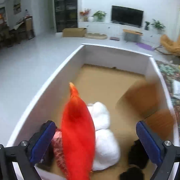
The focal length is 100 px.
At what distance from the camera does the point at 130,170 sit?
0.533ft

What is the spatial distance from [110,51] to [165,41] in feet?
7.002

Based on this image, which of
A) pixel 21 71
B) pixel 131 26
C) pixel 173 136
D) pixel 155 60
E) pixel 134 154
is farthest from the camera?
pixel 131 26

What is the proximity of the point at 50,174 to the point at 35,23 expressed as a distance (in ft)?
14.003

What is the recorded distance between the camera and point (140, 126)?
9.5cm

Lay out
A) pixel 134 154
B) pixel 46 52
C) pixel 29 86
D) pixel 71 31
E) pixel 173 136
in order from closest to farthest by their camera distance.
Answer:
pixel 173 136
pixel 134 154
pixel 29 86
pixel 46 52
pixel 71 31

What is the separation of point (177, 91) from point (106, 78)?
1.075 ft

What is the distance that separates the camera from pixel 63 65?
0.314m

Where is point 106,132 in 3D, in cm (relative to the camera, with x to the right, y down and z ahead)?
(3.3, 8.4, 19.0)

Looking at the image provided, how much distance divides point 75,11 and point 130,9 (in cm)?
152.1

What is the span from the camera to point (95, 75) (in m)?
0.421

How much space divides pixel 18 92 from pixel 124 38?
8.671 ft

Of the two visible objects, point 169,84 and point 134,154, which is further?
point 169,84

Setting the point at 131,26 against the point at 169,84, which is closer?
the point at 169,84

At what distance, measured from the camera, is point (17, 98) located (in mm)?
1084

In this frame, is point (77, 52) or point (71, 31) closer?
point (77, 52)

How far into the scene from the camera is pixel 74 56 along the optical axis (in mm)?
361

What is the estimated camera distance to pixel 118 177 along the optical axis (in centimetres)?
15.9

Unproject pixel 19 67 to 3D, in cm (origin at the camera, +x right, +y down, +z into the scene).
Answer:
(-137.4, -44.0, 160.6)

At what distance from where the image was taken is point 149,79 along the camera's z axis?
35.7 cm

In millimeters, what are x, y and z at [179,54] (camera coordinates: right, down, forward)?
(1773, -737, 1382)

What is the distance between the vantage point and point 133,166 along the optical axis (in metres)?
0.170

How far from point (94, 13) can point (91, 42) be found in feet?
3.429
